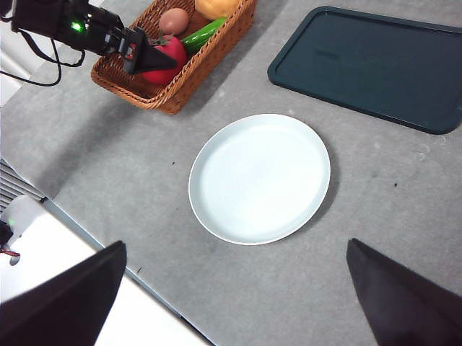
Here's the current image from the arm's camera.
**Looking through the camera, how would the dark tray @ (385, 68) have to move, left/right, up/down and forward/back, to end up at the white plate @ (260, 176)? [m]**
0.169m left, 0.146m down, 0.014m back.

**Does shifting the gripper rightward move it away from the tomato @ (170, 46)? Yes or no?**
Yes.

**Up or down: where is the tomato @ (170, 46) in the image relative to the white plate @ (260, 176)?**
Up.

